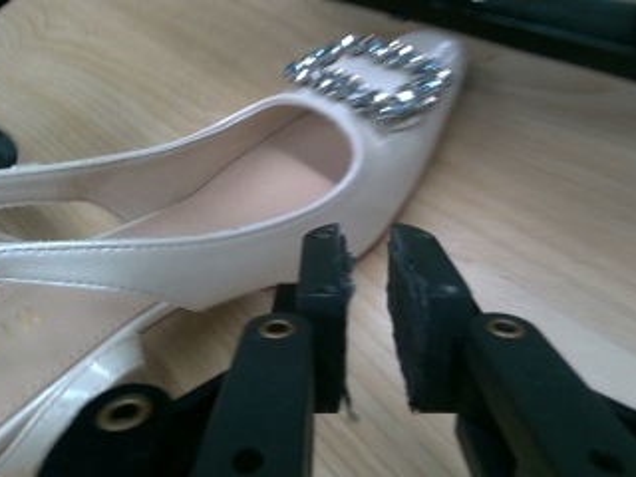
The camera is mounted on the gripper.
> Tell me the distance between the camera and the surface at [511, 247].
15.0 cm
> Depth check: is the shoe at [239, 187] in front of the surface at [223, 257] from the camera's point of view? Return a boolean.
false
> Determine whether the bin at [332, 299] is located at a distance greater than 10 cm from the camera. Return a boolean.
bin not found
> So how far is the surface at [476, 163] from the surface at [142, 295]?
13.1 cm
